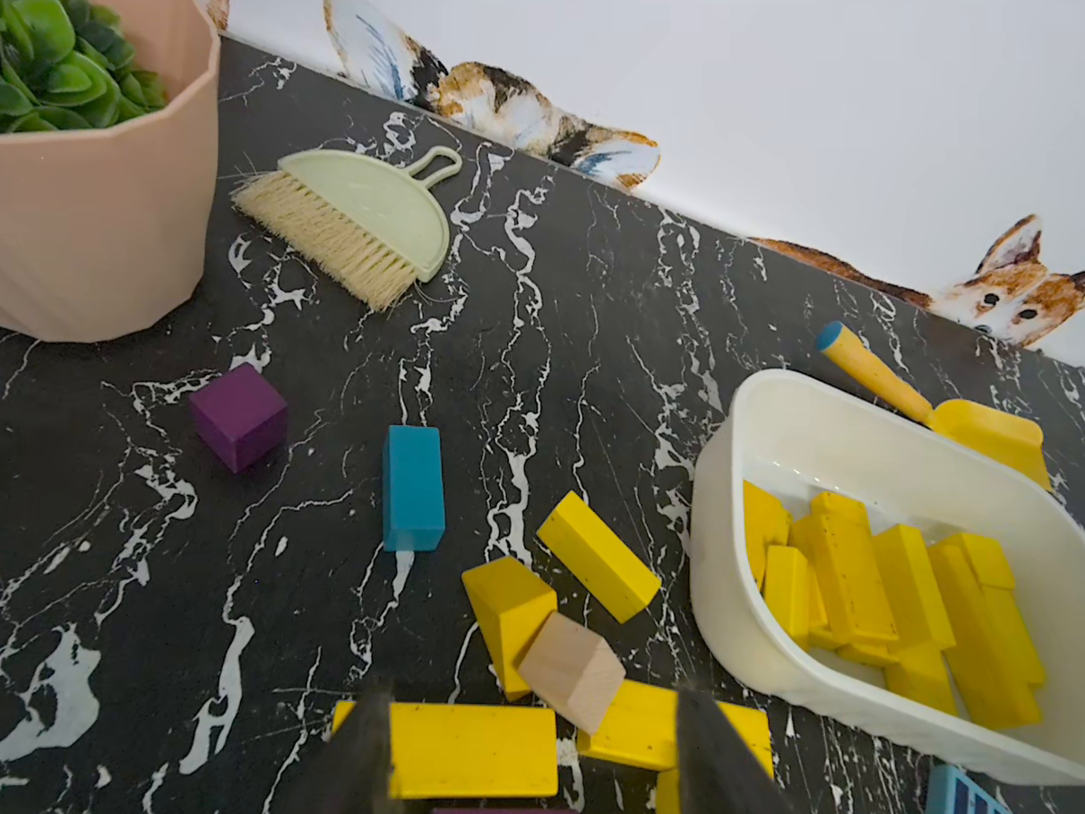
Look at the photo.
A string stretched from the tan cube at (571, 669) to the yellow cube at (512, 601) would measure 3.7 cm.
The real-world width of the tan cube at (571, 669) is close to 3.9 cm.
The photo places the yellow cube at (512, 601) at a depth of 26.4 cm.
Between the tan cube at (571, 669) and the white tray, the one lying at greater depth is the white tray.
